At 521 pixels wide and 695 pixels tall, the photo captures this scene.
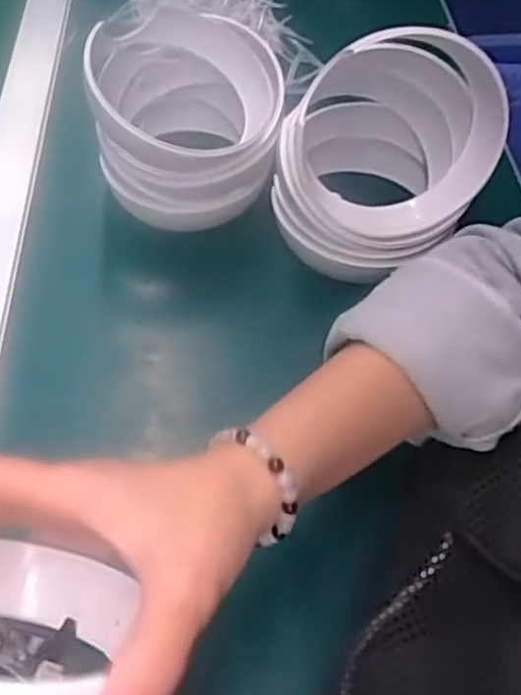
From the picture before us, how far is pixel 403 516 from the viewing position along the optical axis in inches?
13.81

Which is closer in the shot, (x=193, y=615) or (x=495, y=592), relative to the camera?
(x=193, y=615)

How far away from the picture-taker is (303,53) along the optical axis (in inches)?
22.84

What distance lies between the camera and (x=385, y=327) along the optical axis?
321 mm

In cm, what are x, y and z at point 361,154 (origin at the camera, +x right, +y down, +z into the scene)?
(7.3, -13.9, 49.8)

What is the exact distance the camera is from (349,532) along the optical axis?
0.363 m

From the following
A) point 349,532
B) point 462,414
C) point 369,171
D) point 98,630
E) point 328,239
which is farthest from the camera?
point 369,171

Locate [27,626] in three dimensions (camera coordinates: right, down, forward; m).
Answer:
(-0.093, 0.110, 0.288)

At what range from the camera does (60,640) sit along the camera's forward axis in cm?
28.6

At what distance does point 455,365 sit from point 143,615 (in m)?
0.173

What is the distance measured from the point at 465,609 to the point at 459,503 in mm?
49

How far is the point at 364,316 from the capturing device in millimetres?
324

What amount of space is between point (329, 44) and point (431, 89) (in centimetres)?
21.2

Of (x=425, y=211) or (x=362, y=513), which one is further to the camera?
(x=425, y=211)

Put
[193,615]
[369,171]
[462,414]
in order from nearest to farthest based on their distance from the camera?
[193,615]
[462,414]
[369,171]

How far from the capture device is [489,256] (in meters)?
0.340

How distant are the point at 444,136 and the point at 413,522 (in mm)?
246

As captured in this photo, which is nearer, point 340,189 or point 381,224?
point 381,224

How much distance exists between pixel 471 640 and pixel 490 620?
0.013 metres

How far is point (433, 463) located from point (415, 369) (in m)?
0.064

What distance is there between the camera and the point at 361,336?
1.044 feet

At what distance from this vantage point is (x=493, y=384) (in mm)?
324

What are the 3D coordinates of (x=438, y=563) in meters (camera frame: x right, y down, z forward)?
(0.074, 0.090, 0.320)
